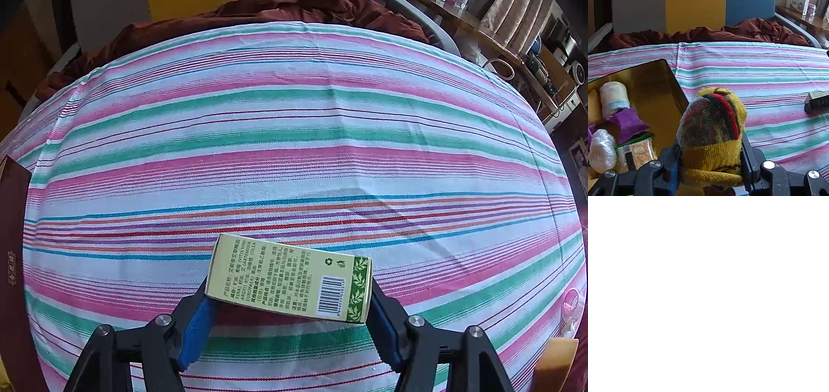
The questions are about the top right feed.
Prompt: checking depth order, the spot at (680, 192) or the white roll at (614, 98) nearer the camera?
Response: the spot at (680, 192)

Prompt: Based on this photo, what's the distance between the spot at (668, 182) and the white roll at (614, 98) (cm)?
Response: approximately 22.4cm

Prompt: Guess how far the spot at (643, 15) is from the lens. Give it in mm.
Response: approximately 799mm

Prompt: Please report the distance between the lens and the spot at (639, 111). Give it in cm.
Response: approximately 26.2cm

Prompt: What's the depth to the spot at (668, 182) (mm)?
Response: approximately 67mm

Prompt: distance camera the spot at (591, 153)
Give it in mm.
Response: approximately 159mm

